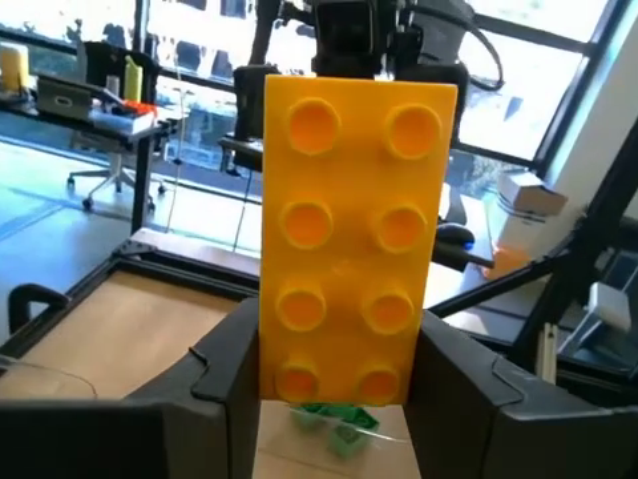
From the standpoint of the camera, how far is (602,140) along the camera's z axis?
304.1cm

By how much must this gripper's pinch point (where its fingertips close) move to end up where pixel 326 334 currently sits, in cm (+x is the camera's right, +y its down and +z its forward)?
(-0.2, -0.1, -2.5)

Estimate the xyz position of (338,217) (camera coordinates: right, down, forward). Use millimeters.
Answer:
(3, -4, 79)

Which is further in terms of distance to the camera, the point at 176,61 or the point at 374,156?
the point at 176,61

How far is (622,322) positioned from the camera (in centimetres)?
123.3

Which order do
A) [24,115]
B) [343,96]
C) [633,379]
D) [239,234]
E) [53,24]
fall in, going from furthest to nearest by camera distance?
1. [53,24]
2. [239,234]
3. [24,115]
4. [633,379]
5. [343,96]

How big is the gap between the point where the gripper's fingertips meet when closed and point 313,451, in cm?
46.0

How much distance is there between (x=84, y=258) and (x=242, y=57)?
1883mm

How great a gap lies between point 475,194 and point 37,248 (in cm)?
315.7

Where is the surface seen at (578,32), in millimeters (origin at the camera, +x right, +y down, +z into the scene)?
(1813, -1447, 3111)

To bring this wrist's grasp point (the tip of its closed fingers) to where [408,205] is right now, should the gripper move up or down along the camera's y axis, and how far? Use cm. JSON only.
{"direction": "up", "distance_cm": 2.6}

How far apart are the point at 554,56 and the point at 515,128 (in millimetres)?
545

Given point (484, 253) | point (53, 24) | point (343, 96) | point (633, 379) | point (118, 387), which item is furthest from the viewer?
point (53, 24)

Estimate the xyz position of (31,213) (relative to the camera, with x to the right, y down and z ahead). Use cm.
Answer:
(-177.5, -16.0, 253.4)

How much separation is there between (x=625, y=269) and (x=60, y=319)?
3.461m

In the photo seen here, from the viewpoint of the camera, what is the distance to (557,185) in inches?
125.31

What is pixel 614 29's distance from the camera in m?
2.999

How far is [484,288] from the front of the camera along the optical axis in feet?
2.369

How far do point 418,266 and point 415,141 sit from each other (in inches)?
0.91

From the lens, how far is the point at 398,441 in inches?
21.87

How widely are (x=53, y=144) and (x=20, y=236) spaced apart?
4.578 ft

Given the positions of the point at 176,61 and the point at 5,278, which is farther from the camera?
the point at 176,61

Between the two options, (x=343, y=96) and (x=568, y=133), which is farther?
(x=568, y=133)

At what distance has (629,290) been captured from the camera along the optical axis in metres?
1.425

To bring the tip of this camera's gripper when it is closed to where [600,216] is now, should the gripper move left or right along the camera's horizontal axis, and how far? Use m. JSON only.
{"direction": "right", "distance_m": 0.409}

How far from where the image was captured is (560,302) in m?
0.715

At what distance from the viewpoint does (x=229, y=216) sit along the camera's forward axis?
3001mm
